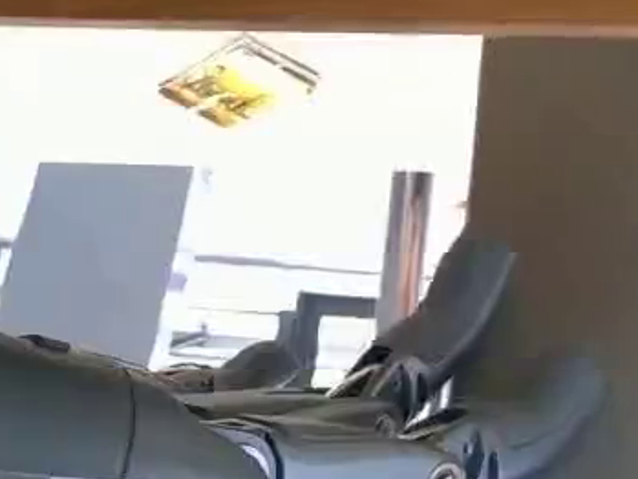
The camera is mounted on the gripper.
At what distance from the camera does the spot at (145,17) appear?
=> It's 15.0 cm away.
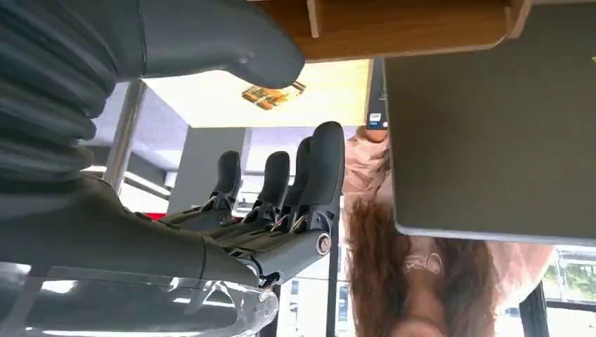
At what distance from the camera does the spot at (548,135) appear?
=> It's 16.8 cm away.
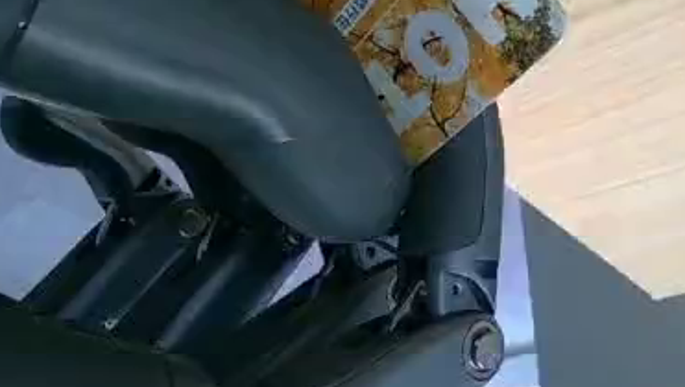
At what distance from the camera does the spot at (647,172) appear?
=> It's 35.1 cm away.
